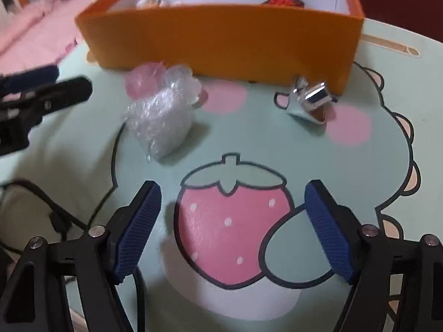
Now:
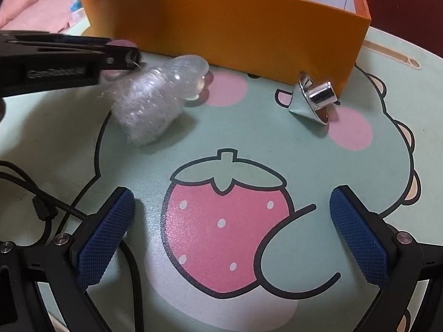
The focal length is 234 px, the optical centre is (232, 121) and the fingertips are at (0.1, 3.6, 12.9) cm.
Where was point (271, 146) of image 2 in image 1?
[272, 147]
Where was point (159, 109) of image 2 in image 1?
[167, 123]
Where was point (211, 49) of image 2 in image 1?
[209, 62]
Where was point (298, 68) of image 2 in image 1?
[293, 71]
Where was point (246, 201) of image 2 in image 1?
[250, 200]
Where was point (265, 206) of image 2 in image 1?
[267, 204]
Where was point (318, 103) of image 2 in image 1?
[314, 103]
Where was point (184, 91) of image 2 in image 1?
[188, 106]
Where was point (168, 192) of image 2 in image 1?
[179, 196]
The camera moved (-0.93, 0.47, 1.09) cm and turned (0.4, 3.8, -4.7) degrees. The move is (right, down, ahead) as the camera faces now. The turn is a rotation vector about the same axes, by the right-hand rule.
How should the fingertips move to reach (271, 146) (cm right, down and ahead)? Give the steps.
Match in image 1: (272, 147)
Lens distortion: small
Without the rotation = (272, 147) rotated by (-0.4, -3.8, 4.7) degrees = (254, 151)
Disparity in x = 254 - 271 = -17 px
Pixels from centre = 254 - 232 = 22 px
Depth = (focal length * move right - pixels from centre * move ahead) / disparity = (234 * (-0.93) - 22 * 1.09) / (-17) = (-217.62 - 23.98) / (-17) = -241.6 / (-17) = 14.2 cm
Right of the camera = (x - centre x) * depth / focal length = (271 - 232) * 14.2 / 234 = 2.4 cm
Down from the camera = (y - centre y) * depth / focal length = (146 - 121) * 14.2 / 234 = 1.5 cm
From the fingertips = (right, down, depth) - fingertips = (2.4, 1.5, 14.2) - (0.1, 3.6, 12.9) = (2.3, -2.1, 1.3) cm
Between the fingers? no
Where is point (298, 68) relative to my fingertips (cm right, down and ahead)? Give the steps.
Match in image 1: (293, 71)
Lens distortion: small
Without the rotation = (293, 71) rotated by (-0.4, -3.8, 4.7) degrees = (280, 78)
Disparity in x = 280 - 298 = -18 px
Pixels from centre = 280 - 232 = 48 px
Depth = (focal length * move right - pixels from centre * move ahead) / disparity = (234 * (-0.93) - 48 * 1.09) / (-18) = (-217.62 - 52.32) / (-18) = -269.94 / (-18) = 15.0 cm
Right of the camera: about 4.5 cm
Down from the camera: about -3.6 cm
From the fingertips = (right, down, depth) - fingertips = (4.5, -3.6, 15.0) - (0.1, 3.6, 12.9) = (4.4, -7.2, 2.1) cm
Between the fingers? no
